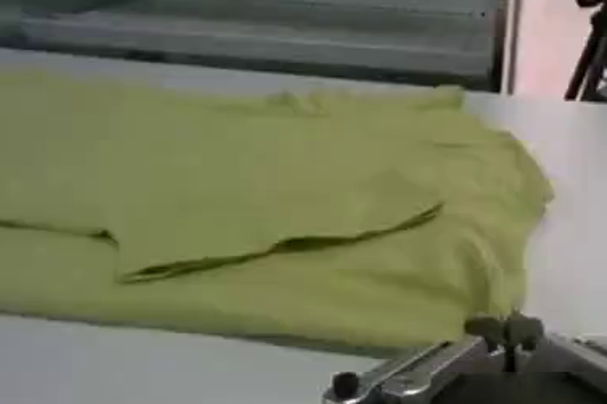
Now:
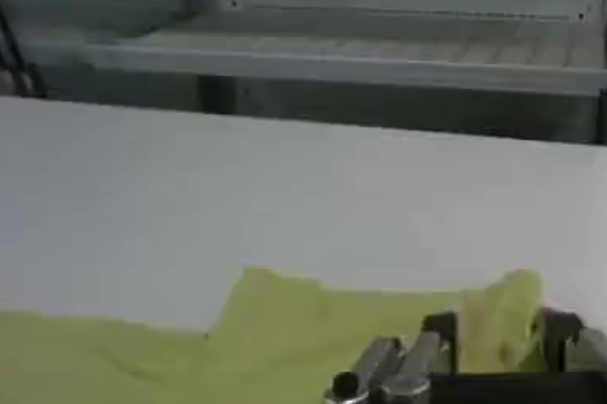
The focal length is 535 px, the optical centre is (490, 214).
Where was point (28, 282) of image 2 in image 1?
[31, 141]
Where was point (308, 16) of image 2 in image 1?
[238, 5]
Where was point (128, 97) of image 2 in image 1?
hidden
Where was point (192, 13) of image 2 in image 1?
out of view
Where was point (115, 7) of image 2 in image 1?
out of view
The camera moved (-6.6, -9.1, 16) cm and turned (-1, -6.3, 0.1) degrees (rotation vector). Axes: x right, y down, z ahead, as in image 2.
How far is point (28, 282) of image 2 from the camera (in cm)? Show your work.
Same point in image 1: (31, 141)
Lens distortion: too large to triangulate
Depth by eye ≈ 25.2 cm
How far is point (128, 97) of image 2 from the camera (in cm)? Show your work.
Same point in image 1: hidden, so can't triangulate
Depth by eye ≈ 103.5 cm
